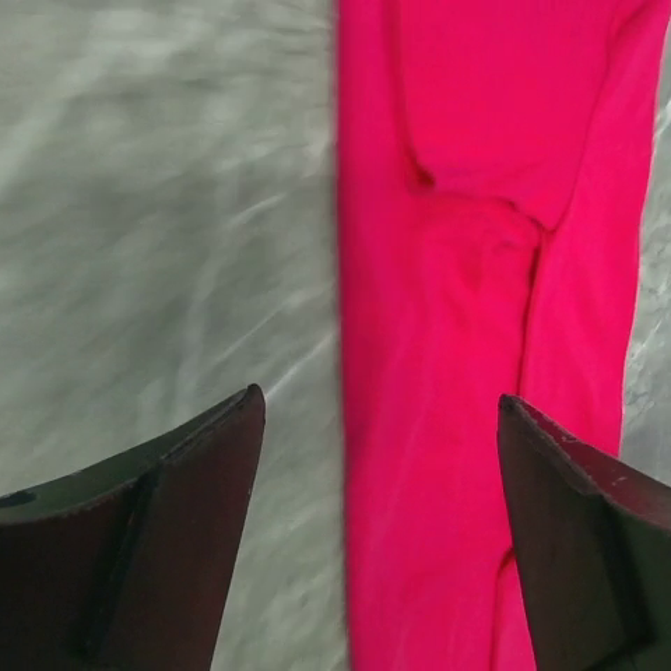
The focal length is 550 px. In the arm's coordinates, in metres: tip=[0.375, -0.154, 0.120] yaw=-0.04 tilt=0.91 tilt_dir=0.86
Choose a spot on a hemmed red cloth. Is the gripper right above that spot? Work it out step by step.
Hemmed red cloth: pixel (496, 119)
Where the gripper would land: (230, 335)
Gap right in the image ≈ 0.146 m
Gap up in the image ≈ 0.101 m
Image right, in the arm's axes = (cos(yaw), sin(yaw)) = (cos(-0.04), sin(-0.04)) = (0.999, -0.040)
Image up, in the arm's axes = (-sin(yaw), cos(yaw)) = (0.040, 0.999)
Move = gap right × image right + gap up × image up = 0.146 × (0.999, -0.040) + 0.101 × (0.040, 0.999) = (0.150, 0.095) m
Goal = tip + move = (0.375, -0.154) + (0.150, 0.095) = (0.525, -0.059) m
Length of the move = √(0.150² + 0.095²) = 0.178 m
Lined up (within 0.02 m)? 0.178 ≥ 0.02, so no
